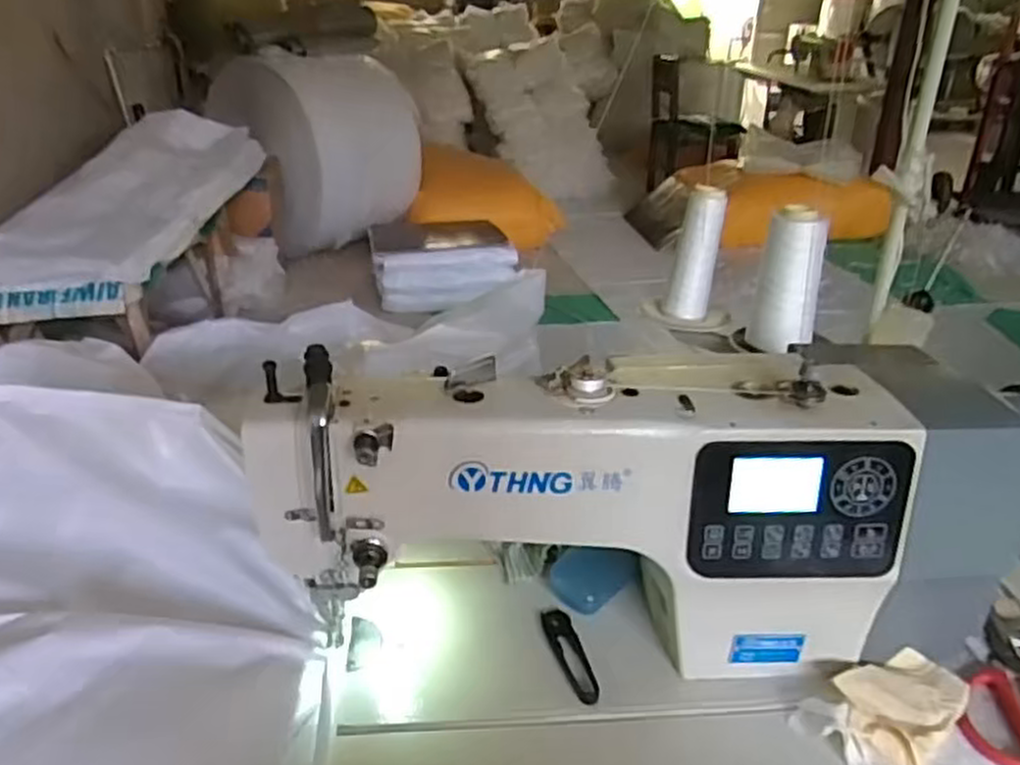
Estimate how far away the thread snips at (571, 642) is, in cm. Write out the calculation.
Edge pixels: (549, 608), (592, 705)
Actual size ≈ 8.6 cm
Apparent size = √((592 − 549)² + (705 − 608)²) = 106 px
Focal length ≈ 780 px
Distance from the camera = focal length × actual size / apparent size = 780 × 8.6 / 106 = 63.3 cm
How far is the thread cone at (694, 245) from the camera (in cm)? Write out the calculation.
Edge pixels: (707, 185), (682, 321)
Actual size ≈ 17.9 cm
Apparent size = √((707 − 682)² + (321 − 185)²) = 138 px
Distance from the camera = focal length × actual size / apparent size = 780 × 17.9 / 138 = 101.2 cm
